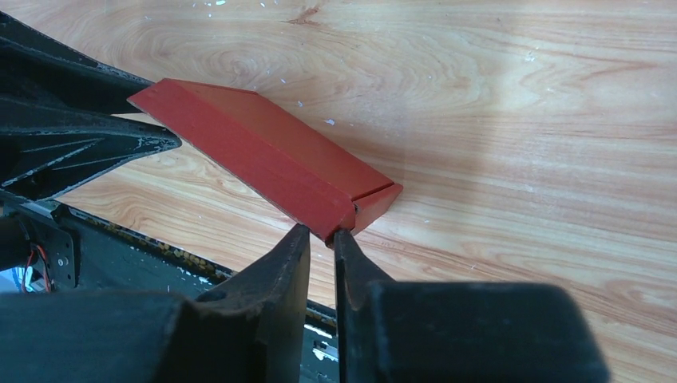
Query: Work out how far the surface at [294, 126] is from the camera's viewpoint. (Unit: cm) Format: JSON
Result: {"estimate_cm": 21.7}
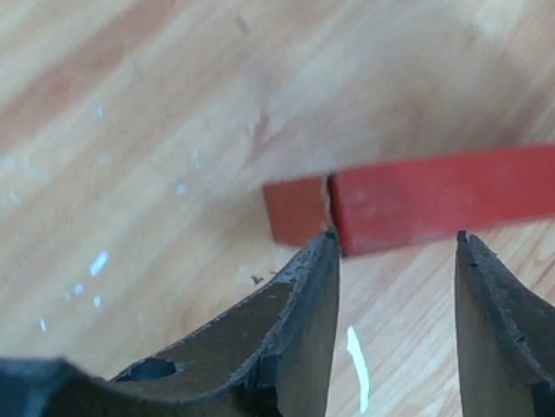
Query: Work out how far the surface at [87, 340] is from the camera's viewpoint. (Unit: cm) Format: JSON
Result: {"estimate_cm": 24.3}
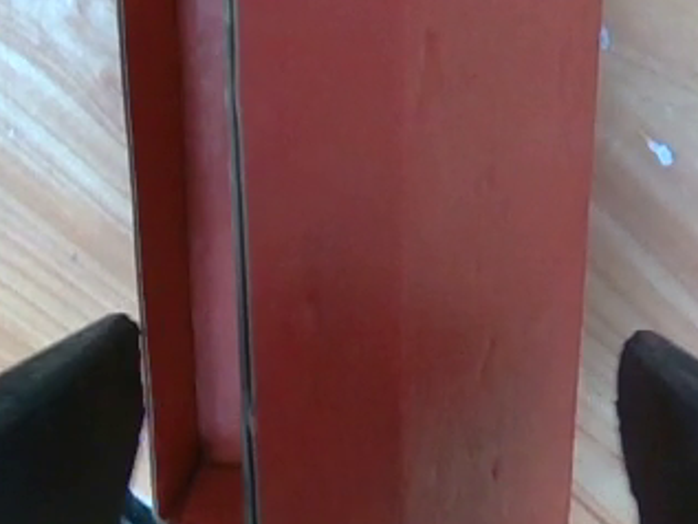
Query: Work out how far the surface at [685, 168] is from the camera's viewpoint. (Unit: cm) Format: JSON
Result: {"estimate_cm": 19.0}
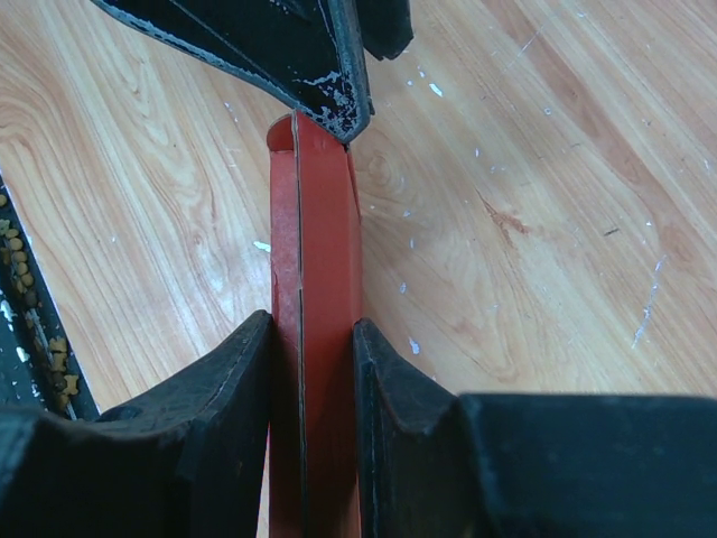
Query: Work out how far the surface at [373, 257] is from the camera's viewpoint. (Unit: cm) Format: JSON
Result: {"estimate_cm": 22.1}
